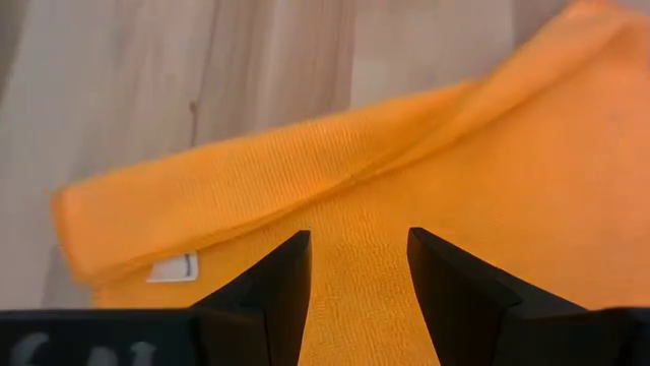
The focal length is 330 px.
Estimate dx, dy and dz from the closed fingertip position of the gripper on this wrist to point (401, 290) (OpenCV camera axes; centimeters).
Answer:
(2.2, 2.6, 3.3)

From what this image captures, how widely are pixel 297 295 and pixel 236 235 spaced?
72mm

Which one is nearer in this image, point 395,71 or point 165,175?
point 165,175

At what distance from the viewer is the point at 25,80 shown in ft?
0.547

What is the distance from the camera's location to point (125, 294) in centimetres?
14.0

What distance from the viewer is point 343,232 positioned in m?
0.147

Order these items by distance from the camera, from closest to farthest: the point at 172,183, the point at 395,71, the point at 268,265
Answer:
the point at 268,265
the point at 172,183
the point at 395,71

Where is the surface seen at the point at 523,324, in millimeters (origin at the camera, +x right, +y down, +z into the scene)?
(31, 22, 52)

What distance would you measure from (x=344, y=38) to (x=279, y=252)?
5.32 inches

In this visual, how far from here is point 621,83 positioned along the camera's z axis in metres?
0.167

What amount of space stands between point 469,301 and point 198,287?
11.4cm

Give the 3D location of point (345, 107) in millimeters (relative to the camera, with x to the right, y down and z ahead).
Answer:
(9, -40, 168)

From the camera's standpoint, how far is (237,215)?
14.1 cm

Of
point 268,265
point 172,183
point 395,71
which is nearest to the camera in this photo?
point 268,265

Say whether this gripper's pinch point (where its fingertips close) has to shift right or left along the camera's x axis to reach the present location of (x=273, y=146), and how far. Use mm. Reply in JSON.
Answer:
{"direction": "left", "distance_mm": 34}

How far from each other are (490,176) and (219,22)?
0.526 ft

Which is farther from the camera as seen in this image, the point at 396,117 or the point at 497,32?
the point at 497,32

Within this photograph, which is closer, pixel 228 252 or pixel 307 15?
pixel 228 252

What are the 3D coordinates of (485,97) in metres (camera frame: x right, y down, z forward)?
(0.074, -0.042, 0.153)

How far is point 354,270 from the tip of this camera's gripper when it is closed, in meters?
0.038

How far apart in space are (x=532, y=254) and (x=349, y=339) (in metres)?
0.090

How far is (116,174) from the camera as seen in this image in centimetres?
14.2

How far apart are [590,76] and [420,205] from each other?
114 mm

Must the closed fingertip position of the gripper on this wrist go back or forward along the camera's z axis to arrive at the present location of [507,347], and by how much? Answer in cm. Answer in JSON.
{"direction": "back", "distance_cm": 5.3}

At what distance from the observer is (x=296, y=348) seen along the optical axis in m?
0.081

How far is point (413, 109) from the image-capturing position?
14.9 centimetres

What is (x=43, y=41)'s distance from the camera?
172 millimetres
